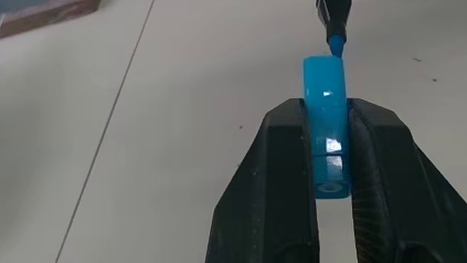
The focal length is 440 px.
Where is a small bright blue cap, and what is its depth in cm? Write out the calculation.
Position in the image: (327, 109)
Edge pixels: (321, 55), (334, 198)
Span in the image = √((334 − 321)² + (198 − 55)²) = 144 px
Real span ≈ 3.2 cm
Distance = focal length × real span / span in the image = 440 × 3.2 / 144 = 9.8 cm
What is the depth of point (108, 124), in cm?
29.2
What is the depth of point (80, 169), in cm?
27.1
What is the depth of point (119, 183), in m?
0.255
